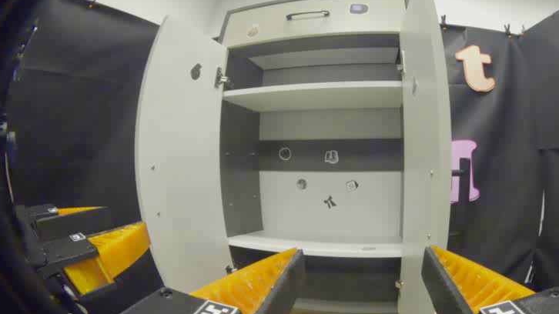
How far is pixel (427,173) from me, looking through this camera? Around 29.0 cm
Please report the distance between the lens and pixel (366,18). Around 49.9 cm
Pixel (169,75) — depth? Around 42.6 cm
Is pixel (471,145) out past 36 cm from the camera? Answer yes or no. Yes
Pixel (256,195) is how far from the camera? Around 87.9 cm
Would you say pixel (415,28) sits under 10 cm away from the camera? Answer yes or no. No
